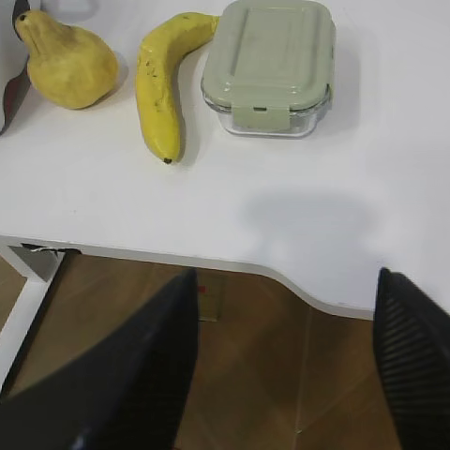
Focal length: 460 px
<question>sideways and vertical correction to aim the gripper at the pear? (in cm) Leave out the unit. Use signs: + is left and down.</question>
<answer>17.5, -2.2</answer>
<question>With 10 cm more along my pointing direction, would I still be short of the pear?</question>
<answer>yes</answer>
